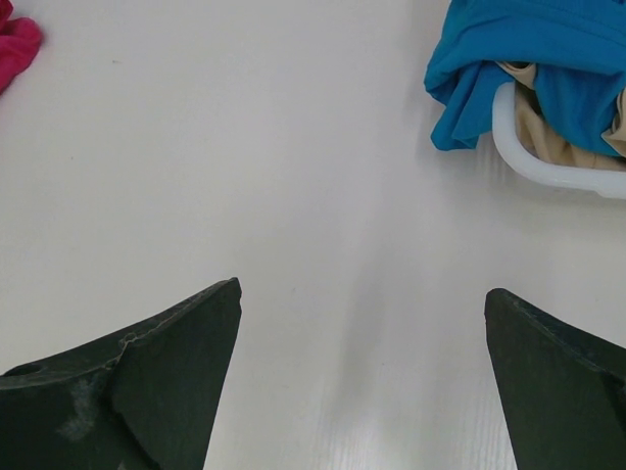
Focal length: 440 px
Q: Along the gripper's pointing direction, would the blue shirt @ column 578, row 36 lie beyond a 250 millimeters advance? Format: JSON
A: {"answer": false}
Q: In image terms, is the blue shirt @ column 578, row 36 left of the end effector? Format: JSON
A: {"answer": false}
